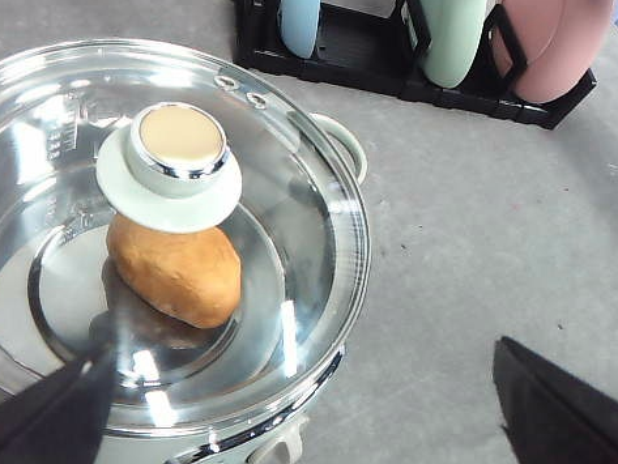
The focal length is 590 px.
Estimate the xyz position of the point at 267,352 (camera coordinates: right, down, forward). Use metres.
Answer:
(-0.028, 0.080, 0.396)

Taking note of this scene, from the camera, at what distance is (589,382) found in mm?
544

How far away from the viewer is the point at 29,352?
0.355 m

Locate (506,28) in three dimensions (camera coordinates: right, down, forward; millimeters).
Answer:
(231, -239, 690)

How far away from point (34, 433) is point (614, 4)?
65.6 cm

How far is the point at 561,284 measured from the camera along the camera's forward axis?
60.0 centimetres

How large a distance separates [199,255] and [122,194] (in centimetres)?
7.9

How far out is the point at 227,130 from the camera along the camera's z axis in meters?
0.399

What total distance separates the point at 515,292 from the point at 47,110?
1.432 ft

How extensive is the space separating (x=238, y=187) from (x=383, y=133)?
353 millimetres

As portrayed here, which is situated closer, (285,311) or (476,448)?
(285,311)

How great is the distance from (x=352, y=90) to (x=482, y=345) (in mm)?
307

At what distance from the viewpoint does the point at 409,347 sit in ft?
1.637

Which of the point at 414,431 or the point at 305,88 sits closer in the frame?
the point at 414,431

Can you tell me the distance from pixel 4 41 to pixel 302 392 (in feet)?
1.410

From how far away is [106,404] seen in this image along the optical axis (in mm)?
120

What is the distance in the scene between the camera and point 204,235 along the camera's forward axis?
357mm

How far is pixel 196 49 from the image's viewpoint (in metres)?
0.609

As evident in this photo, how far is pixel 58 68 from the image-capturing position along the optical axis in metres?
0.348

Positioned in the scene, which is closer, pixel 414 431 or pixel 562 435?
pixel 562 435

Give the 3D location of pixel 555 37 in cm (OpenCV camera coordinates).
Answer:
(26.0, -20.6, 62.1)

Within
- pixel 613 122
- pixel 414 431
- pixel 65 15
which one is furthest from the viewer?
pixel 613 122

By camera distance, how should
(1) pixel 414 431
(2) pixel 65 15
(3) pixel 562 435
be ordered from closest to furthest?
(3) pixel 562 435 → (1) pixel 414 431 → (2) pixel 65 15
